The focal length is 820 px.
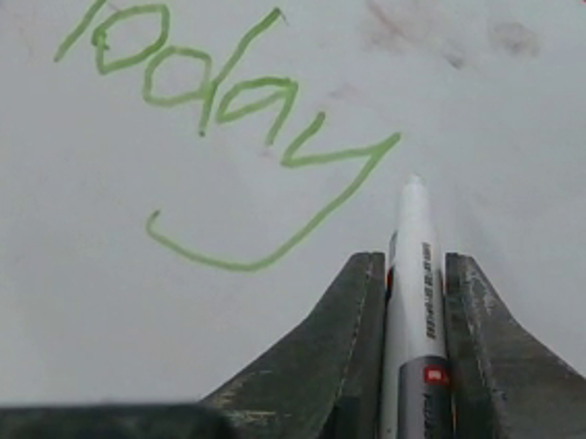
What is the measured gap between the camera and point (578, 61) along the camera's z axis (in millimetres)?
220

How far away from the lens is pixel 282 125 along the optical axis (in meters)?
0.25

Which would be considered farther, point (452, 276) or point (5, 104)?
point (5, 104)

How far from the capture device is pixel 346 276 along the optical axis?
130 mm

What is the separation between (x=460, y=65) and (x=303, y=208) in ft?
0.22

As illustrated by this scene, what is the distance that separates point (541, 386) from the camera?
0.08 metres

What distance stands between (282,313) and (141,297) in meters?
0.05

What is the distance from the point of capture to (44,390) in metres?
0.30

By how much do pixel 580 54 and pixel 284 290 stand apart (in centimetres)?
11.8

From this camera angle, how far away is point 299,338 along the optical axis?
0.10 meters

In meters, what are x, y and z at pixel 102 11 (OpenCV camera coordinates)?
(-0.057, -0.063, 0.255)

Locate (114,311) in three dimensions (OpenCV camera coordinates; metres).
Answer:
(-0.058, 0.030, 0.285)

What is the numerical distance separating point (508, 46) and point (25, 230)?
0.553 feet

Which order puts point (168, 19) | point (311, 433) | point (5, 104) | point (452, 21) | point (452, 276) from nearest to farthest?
point (311, 433) < point (452, 276) < point (452, 21) < point (168, 19) < point (5, 104)

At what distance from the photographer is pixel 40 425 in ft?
0.12

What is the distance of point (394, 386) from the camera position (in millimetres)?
117

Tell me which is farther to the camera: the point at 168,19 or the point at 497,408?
the point at 168,19

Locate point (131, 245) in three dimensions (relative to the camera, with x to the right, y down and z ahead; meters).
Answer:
(-0.051, 0.008, 0.277)

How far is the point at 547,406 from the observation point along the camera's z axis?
0.08m

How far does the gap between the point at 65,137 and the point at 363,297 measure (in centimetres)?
17.7

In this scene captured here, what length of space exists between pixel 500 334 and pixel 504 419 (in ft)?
0.09

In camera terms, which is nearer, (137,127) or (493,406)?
(493,406)

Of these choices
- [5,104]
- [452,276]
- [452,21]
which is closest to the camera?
[452,276]
